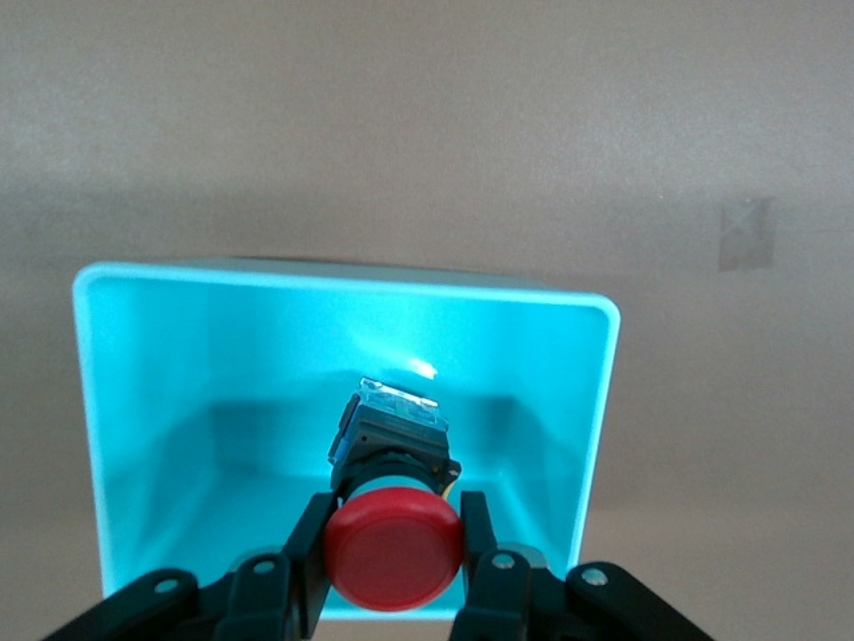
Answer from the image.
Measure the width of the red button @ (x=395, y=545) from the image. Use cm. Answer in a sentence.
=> The real-world width of the red button @ (x=395, y=545) is close to 3.5 centimetres.
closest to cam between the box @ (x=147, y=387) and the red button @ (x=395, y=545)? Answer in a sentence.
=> Between the red button @ (x=395, y=545) and the box @ (x=147, y=387), the nearer to the camera turns out to be the red button.
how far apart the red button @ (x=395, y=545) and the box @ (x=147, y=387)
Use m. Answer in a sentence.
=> Taking depth into account, the red button @ (x=395, y=545) and the box @ (x=147, y=387) are 0.091 metres apart.
